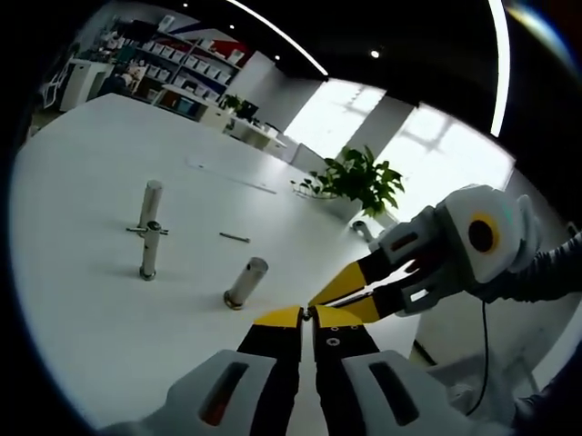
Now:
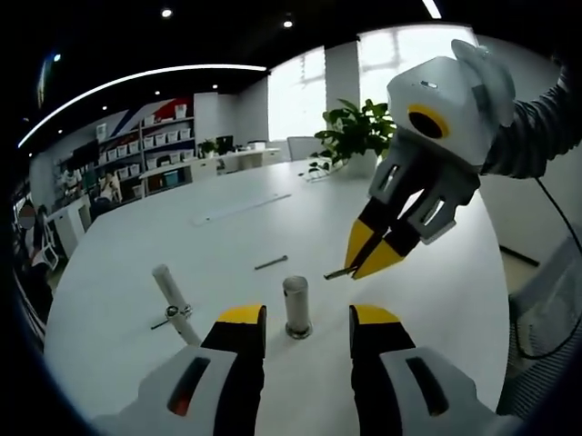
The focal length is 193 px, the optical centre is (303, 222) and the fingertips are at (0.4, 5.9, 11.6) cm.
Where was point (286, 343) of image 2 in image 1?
[219, 306]
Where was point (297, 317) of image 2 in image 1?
[242, 291]
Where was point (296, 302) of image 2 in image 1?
[252, 278]
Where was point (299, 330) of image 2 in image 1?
[235, 301]
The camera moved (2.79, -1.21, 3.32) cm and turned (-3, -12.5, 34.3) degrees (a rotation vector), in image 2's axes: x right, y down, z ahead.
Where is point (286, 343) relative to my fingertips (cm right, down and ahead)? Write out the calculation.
Same point in image 1: (219, 306)
Lens distortion: noticeable, but triangulation still works here
Corrected for the turn = (219, 306) rotated by (3, 12.5, -34.3) degrees = (318, 310)
Disparity in y = 310 − 343 = -33 px
Pixels from centre = 310 − 222 = 88 px
Depth = (focal length × move down − pixels from centre × move ahead) / disparity = (193 × (-1.21) − 88 × 3.32) / (-33) = (-233.53 − 292.16) / (-33) = -525.69 / (-33) = 15.9 cm
Right of the camera ≈ -1.6 cm
Down from the camera ≈ 11.7 cm
Offset = (right, down, depth) − fingertips = (-1.6, 11.7, 15.9) − (0.4, 5.9, 11.6) = (-2.0, 5.8, 4.3) cm
Between the fingers? no
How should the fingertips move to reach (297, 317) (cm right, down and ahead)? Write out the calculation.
Same point in image 1: (242, 291)
Lens distortion: small
Corrected for the turn = (242, 291) rotated by (3, 12.5, -34.3) degrees = (328, 288)
Disparity in x = 328 − 297 = 31 px
Pixels from centre = 328 − 303 = 25 px
Depth = (focal length × move right − pixels from centre × move ahead) / disparity = (193 × 2.79 − 25 × 3.32) / 31 = (538.47 − 83) / 31 = 455.47 / 31 = 14.7 cm
Right of the camera ≈ -0.5 cm
Down from the camera ≈ 7.9 cm
Offset = (right, down, depth) − fingertips = (-0.5, 7.9, 14.7) − (0.4, 5.9, 11.6) = (-0.9, 2.0, 3.1) cm
Between the fingers? no
